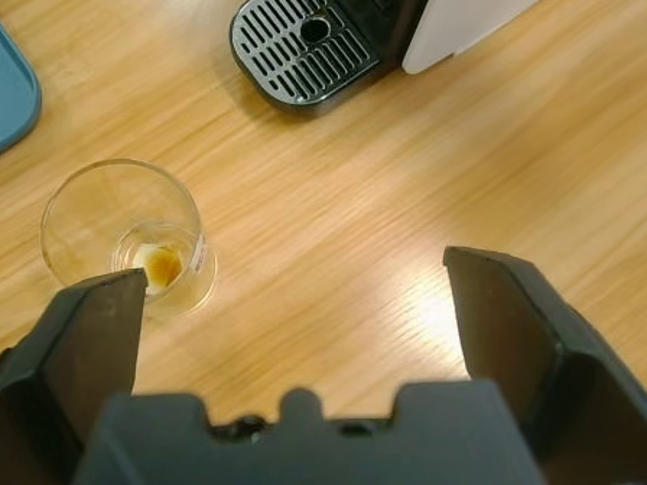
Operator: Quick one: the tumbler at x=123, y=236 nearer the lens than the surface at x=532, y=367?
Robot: nope
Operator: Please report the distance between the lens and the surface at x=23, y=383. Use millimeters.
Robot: Close to 67mm.
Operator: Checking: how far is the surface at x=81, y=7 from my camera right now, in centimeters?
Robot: It's roughly 30.8cm from the lens.
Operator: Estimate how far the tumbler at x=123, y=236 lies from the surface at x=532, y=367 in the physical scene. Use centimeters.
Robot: Estimated: 25.2cm.
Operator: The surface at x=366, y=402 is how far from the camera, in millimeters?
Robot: About 262mm.
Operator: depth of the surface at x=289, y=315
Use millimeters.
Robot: I'd estimate 270mm.
